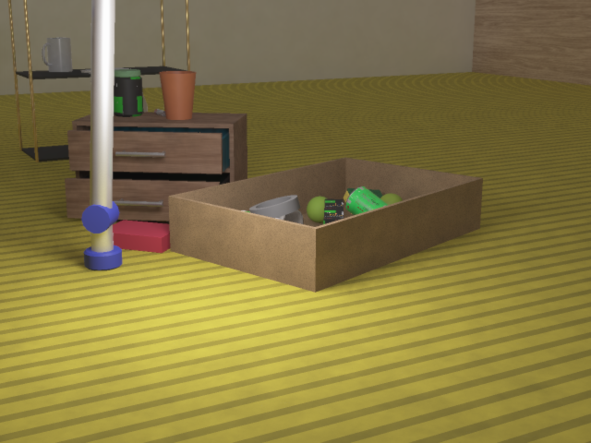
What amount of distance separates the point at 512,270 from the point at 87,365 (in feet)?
2.819

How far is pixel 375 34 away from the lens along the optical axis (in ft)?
19.080

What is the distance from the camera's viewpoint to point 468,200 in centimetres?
194.1

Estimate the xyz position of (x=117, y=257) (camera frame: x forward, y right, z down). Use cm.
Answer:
(169.8, -35.1, 7.2)

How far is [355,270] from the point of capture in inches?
65.08

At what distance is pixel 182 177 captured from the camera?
2195mm

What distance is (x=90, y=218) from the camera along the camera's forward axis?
166.5 cm

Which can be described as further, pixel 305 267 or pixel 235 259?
pixel 235 259

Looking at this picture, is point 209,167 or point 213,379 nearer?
point 213,379

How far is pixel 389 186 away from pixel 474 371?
95.7 centimetres

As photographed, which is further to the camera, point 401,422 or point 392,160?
point 392,160

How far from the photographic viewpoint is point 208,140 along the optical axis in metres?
1.998

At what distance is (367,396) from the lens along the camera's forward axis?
45.60 inches

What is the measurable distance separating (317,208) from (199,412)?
0.949 meters

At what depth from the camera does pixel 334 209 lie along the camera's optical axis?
177.8 centimetres

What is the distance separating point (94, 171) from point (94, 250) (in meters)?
0.160

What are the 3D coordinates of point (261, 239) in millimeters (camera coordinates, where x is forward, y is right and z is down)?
(1633, -64, 34)
